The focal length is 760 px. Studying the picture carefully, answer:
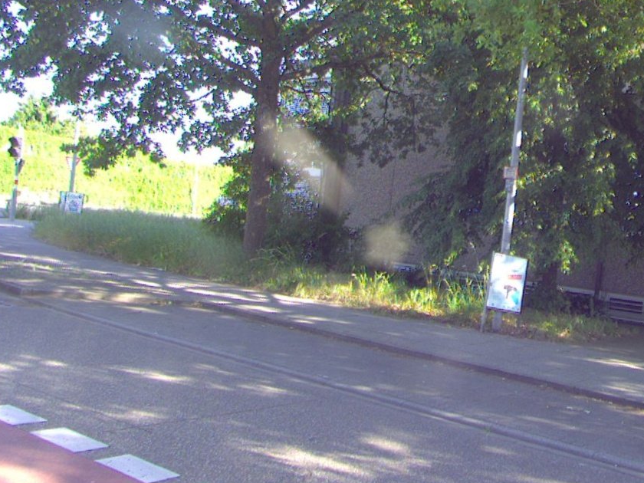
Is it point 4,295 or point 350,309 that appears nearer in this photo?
point 4,295

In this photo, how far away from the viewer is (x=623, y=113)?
14.1 metres

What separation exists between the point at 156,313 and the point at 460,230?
5.60m

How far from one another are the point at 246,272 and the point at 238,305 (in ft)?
12.9

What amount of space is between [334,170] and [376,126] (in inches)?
188

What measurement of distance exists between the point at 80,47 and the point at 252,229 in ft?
19.2

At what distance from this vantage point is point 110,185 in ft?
251

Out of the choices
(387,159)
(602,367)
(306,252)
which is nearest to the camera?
(602,367)

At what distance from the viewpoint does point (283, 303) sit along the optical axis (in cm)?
1323

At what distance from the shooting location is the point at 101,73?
1947 centimetres

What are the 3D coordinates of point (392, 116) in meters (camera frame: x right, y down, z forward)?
(2.04, -3.42, 21.63)

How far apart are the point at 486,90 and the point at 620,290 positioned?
8.76m

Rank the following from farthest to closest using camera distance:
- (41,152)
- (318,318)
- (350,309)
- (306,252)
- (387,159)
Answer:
1. (41,152)
2. (387,159)
3. (306,252)
4. (350,309)
5. (318,318)

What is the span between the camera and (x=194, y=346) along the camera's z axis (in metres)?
9.45

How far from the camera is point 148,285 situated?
1403cm

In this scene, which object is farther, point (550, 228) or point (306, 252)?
point (306, 252)

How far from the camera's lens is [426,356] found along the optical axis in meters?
9.55

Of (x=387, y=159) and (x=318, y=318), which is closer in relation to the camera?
(x=318, y=318)

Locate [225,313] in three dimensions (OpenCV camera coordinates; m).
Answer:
(-1.41, 1.07, 12.17)

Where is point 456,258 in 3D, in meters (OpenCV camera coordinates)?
(2.47, 0.30, 13.70)

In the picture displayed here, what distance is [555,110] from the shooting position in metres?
13.8

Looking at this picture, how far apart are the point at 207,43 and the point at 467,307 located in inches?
303

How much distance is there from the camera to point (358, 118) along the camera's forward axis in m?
22.1
